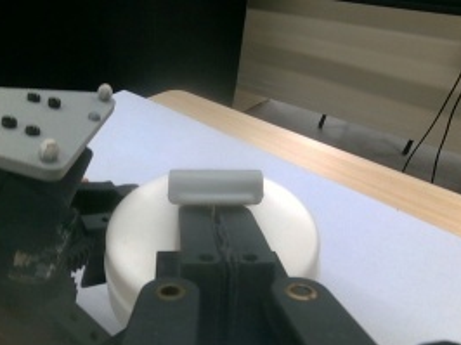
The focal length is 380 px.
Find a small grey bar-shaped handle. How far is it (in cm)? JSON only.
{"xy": [215, 186], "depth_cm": 11.0}
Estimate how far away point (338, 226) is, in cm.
30.9
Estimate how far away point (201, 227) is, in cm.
9.6
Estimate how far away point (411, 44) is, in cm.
115.1
